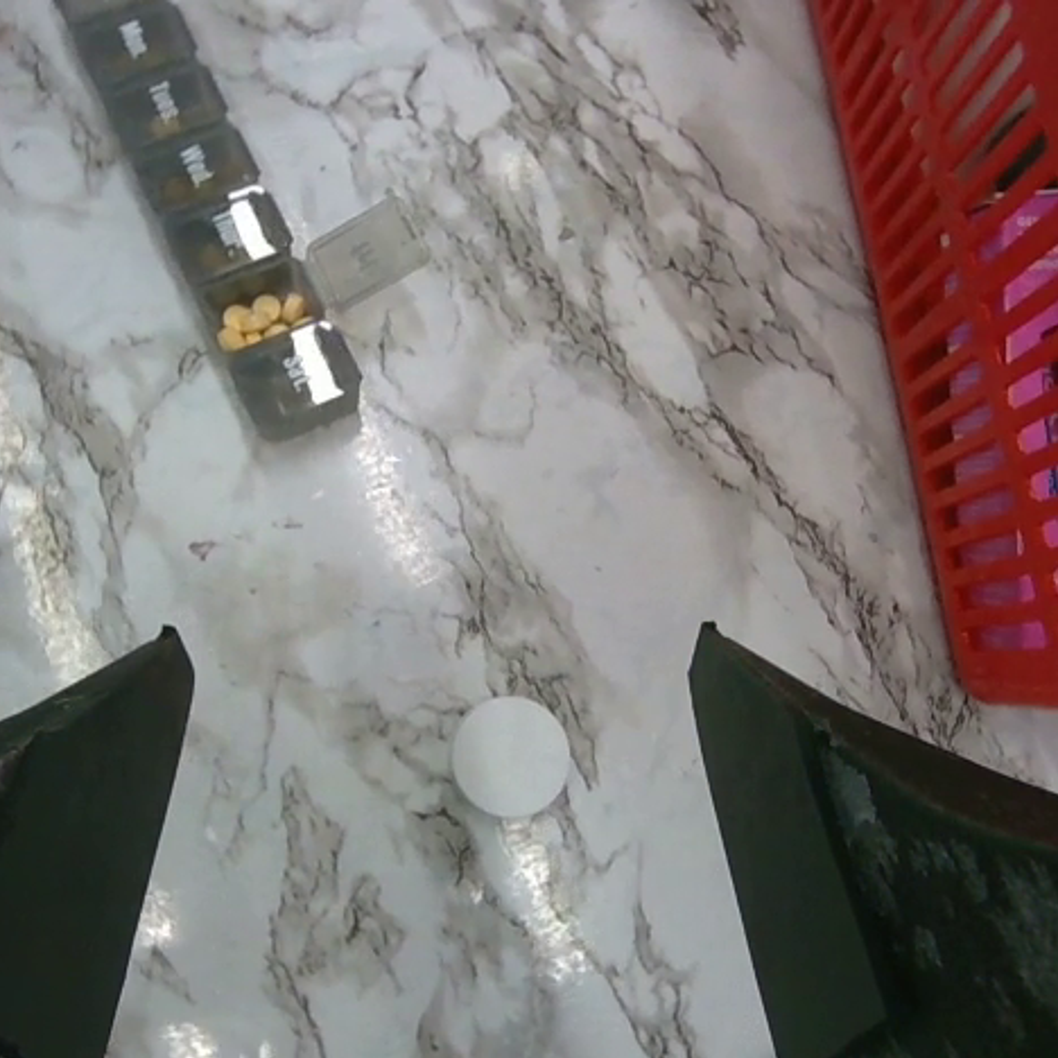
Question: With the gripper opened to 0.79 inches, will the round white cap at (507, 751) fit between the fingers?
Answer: Nope

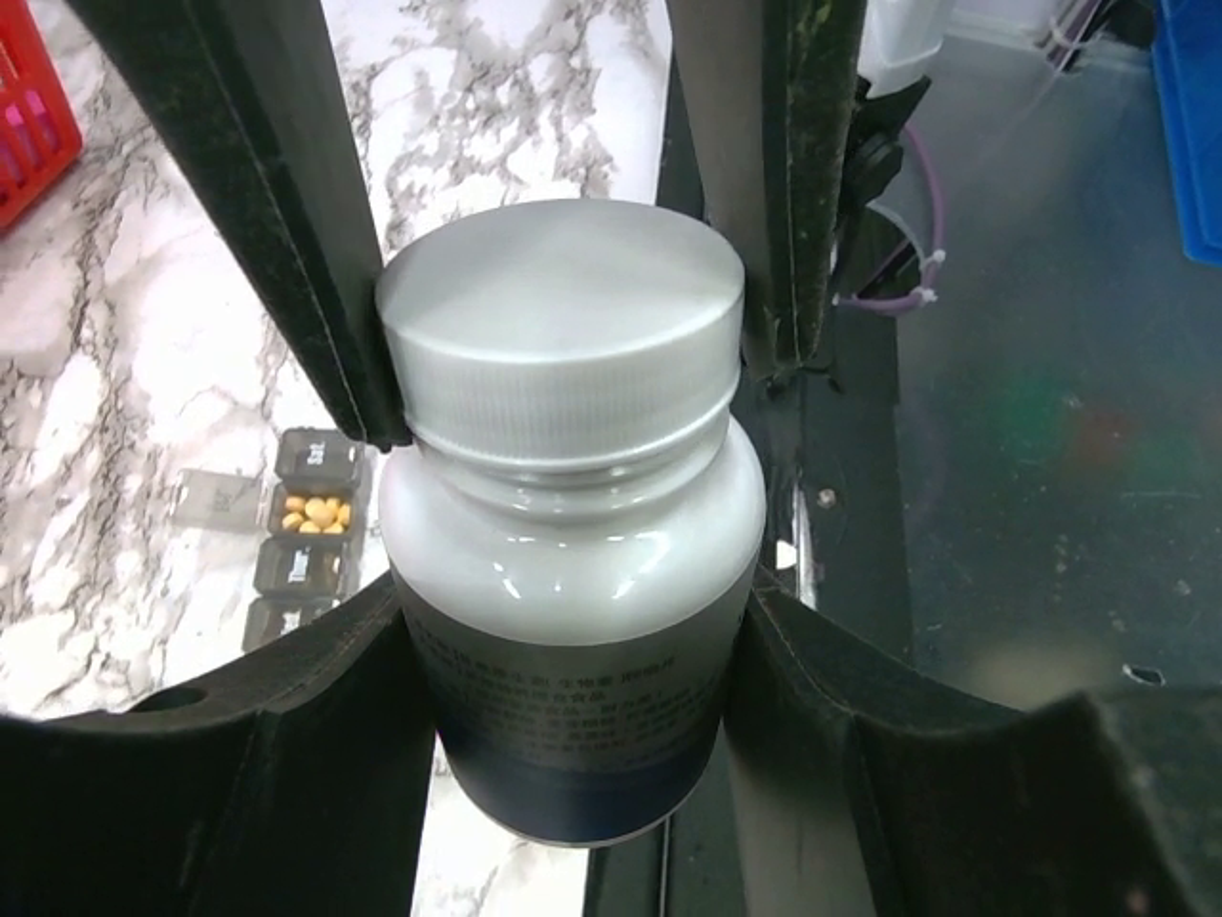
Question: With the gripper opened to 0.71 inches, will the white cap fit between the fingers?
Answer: Nope

